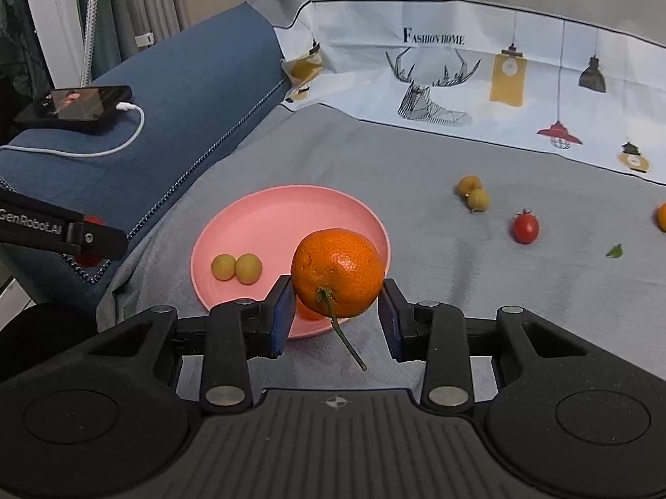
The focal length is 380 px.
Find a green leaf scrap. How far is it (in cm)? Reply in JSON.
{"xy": [615, 250], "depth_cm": 35.9}
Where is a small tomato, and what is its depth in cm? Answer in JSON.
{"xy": [524, 226], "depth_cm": 38.5}
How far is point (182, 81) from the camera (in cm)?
46.1
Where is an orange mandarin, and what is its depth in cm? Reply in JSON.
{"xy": [338, 273], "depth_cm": 13.0}
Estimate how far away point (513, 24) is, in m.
0.57
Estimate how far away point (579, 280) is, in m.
0.34
